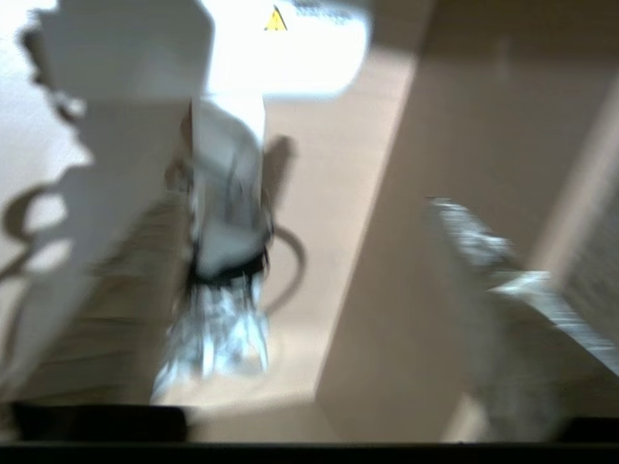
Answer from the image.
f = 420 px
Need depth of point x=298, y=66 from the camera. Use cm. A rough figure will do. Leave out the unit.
20
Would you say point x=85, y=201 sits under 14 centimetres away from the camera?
no
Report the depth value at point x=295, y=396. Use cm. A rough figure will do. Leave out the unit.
32
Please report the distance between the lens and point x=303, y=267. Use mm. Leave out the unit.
271
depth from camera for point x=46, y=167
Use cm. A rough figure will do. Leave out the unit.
18
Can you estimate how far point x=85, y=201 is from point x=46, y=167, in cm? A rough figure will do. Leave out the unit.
2
